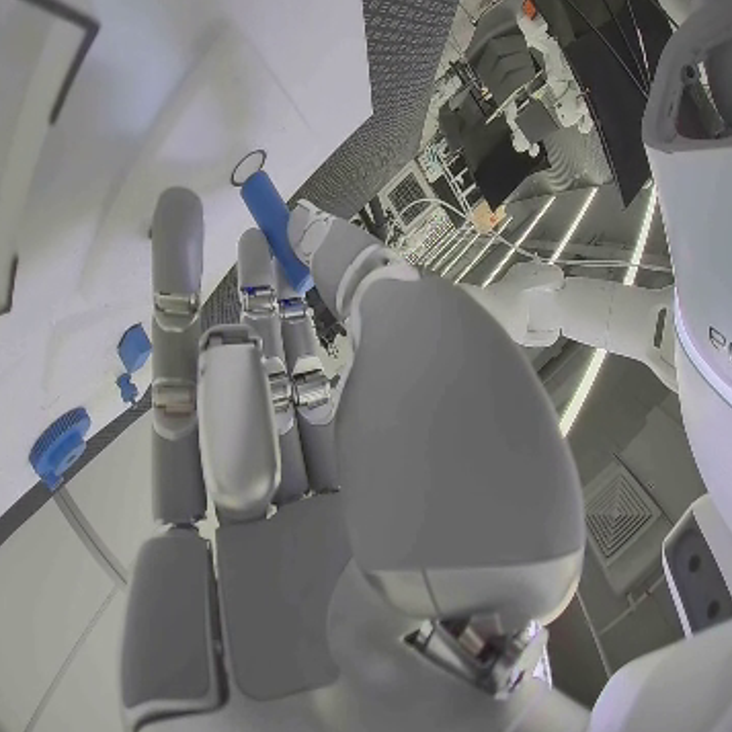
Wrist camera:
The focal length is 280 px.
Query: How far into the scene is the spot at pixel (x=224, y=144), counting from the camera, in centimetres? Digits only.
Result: 9.0
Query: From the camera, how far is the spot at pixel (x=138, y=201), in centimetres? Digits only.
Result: 7.4
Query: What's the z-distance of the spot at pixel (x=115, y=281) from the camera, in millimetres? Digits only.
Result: 96
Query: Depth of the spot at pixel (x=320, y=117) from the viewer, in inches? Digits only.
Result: 5.2
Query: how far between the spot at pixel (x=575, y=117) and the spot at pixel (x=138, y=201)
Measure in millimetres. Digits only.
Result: 2997
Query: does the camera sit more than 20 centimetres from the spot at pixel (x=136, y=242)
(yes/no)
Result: no
